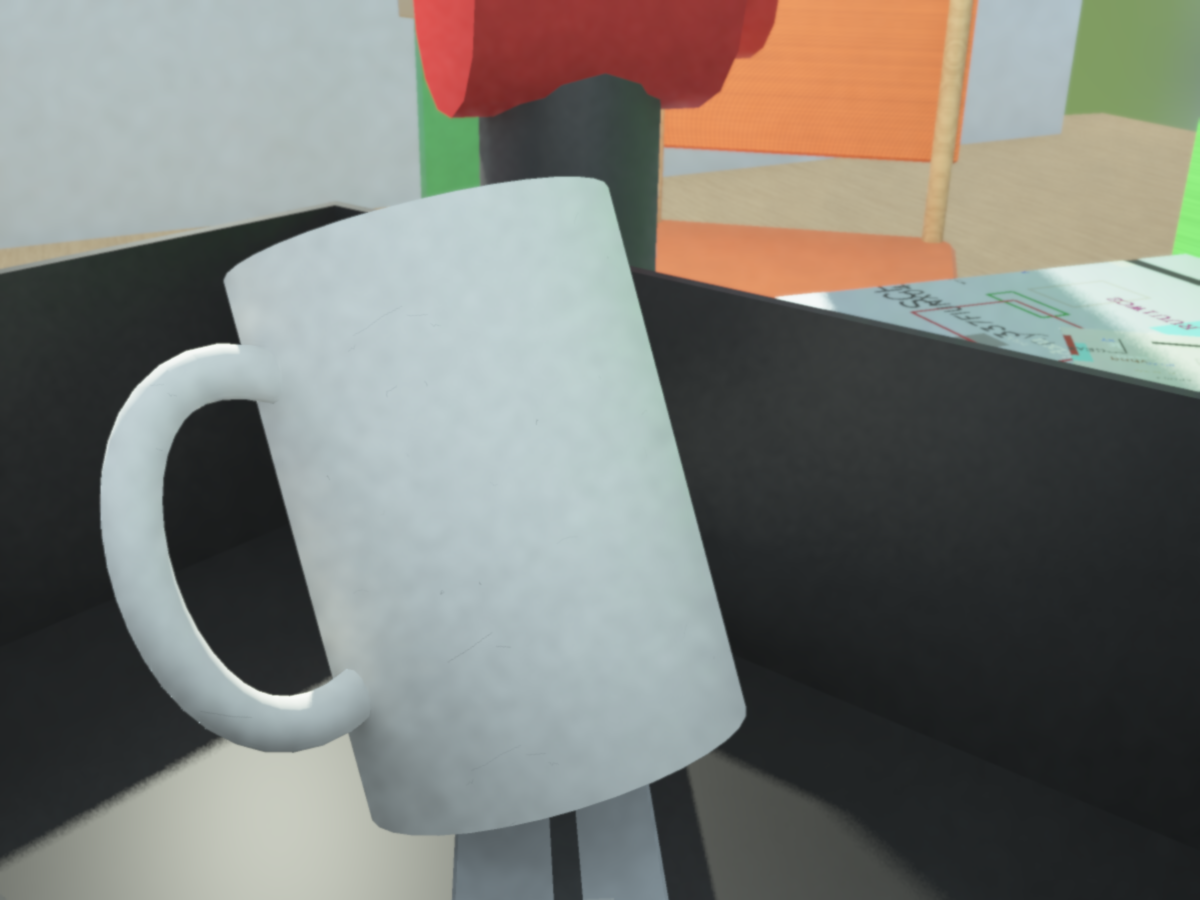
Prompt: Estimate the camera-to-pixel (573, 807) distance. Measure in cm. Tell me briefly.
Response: In this image, the depth of pixel (573, 807) is roughly 22.0 cm.

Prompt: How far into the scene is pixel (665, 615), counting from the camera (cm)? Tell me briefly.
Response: Along the camera's viewing axis, pixel (665, 615) is 23.1 cm out.

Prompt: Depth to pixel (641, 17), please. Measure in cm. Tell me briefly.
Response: Seen from the camera, pixel (641, 17) lies at a depth of 43.0 cm.

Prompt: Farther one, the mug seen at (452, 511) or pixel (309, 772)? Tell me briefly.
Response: Looking at the mug seen at (452, 511) and pixel (309, 772), the one further back is pixel (309, 772).

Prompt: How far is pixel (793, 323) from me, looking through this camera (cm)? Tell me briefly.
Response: Pixel (793, 323) lies at roughly 34.6 cm from the camera.

